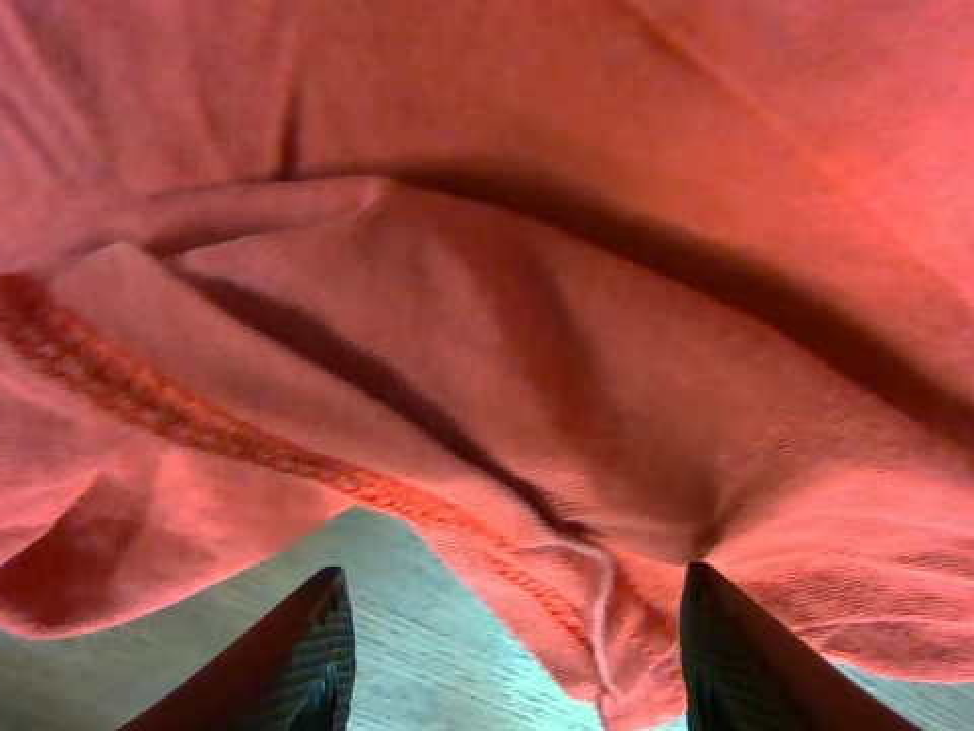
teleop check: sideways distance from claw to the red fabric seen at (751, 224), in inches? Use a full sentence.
To be in line with the red fabric seen at (751, 224), the fingertips should slide 1.2 inches to the right.
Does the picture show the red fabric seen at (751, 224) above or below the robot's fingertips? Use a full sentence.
The red fabric seen at (751, 224) appears above the robot's fingertips in the picture.
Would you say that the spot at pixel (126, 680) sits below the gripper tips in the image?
Yes.
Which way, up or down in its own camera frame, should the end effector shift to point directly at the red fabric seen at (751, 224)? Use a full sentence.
To face the red fabric seen at (751, 224) head-on, the arm should shift in its camera frame up.
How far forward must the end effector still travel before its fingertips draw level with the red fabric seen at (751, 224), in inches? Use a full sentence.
The red fabric seen at (751, 224) lies ahead of the gripper tips, along the gripper axis, by 0.4 inches.
